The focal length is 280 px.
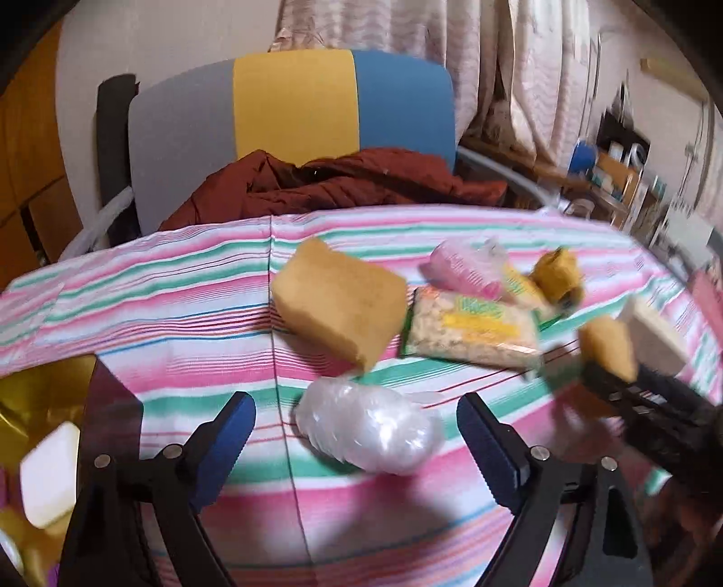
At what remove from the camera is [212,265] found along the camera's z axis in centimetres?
24.5

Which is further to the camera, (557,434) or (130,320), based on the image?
(130,320)

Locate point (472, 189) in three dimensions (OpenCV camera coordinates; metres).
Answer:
(0.238, -0.255, 0.485)

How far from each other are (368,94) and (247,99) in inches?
14.33

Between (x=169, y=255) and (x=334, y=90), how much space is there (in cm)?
72.1

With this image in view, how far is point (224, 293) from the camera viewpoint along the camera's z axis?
215 mm

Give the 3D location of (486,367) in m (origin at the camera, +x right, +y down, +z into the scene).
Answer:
(0.089, 0.036, 0.172)

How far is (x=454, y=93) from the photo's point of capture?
78.2 cm

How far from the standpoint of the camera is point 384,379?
0.16 m

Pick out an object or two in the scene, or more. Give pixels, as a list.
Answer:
- white block (49, 474)
- gold box (40, 398)

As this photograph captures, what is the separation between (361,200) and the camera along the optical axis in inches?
17.00

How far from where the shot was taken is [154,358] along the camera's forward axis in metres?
0.16

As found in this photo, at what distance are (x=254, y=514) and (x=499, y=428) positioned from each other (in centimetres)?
11.6

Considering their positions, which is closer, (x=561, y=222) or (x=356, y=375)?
(x=356, y=375)

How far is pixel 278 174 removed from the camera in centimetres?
45.2

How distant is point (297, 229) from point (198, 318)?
0.16m

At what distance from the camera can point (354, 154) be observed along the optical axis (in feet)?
1.52

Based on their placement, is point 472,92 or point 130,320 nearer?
point 130,320
